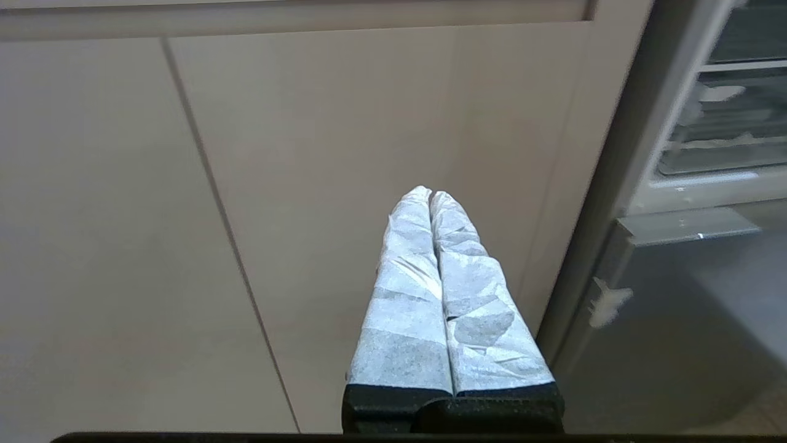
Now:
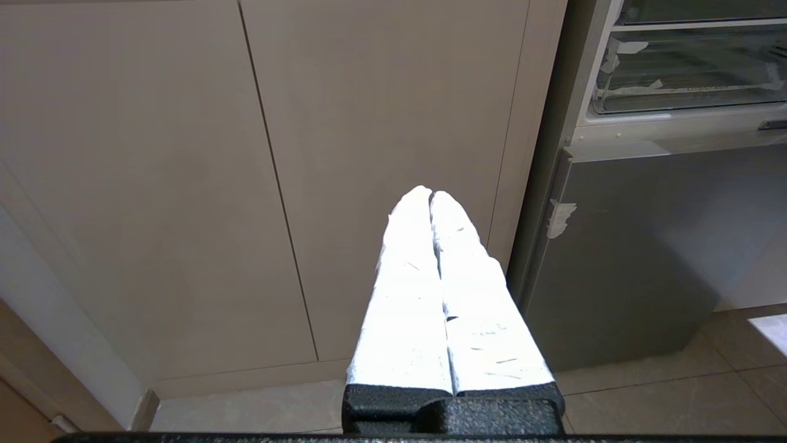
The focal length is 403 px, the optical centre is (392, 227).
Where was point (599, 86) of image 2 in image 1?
[671, 140]
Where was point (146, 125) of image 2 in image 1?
[42, 213]
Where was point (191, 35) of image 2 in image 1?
[89, 94]
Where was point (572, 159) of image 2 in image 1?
[632, 238]
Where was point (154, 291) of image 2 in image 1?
[90, 392]
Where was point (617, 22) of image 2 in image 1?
[708, 60]
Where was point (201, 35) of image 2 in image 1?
[105, 95]
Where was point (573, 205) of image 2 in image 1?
[626, 291]
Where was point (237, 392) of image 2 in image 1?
out of view
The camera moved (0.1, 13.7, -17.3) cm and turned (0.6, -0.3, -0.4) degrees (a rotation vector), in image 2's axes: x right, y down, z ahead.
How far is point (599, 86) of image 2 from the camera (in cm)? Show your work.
Same point in image 1: (671, 140)
Lens distortion: small
Corrected for the turn = (671, 140) rotated by (-0.6, 0.3, 0.4) degrees = (674, 146)
Shift in x = 674 − 599 = 75 px
Pixels from centre = 674 − 392 = 282 px
Depth = (focal length × move right − pixels from centre × move ahead) ÷ shift = (403 × 0.1 − 282 × (-17.3)) ÷ 75 = (40.3 − (-4878.6)) ÷ 75 = 4918.9 ÷ 75 = 65.6 cm
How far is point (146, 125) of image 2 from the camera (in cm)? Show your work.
Same point in image 1: (42, 213)
Lens distortion: small
Corrected for the turn = (42, 213) rotated by (-0.6, 0.3, 0.4) degrees = (46, 215)
Shift in x = 46 − 146 = -100 px
Pixels from centre = 46 − 392 = -346 px
Depth = (focal length × move right − pixels from centre × move ahead) ÷ shift = (403 × 0.1 − (-346) × (-17.3)) ÷ (-100) = (40.3 − 5985.8) ÷ (-100) = -5945.5 ÷ (-100) = 59.5 cm
